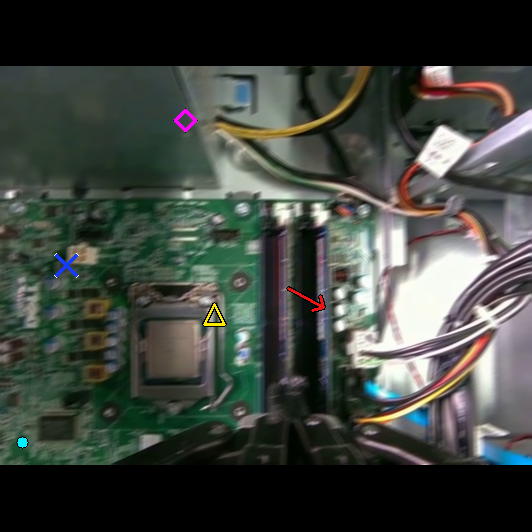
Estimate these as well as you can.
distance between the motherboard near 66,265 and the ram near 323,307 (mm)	148
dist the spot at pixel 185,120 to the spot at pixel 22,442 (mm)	201
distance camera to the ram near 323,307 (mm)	179
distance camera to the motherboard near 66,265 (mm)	189
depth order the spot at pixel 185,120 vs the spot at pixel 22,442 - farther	spot at pixel 22,442
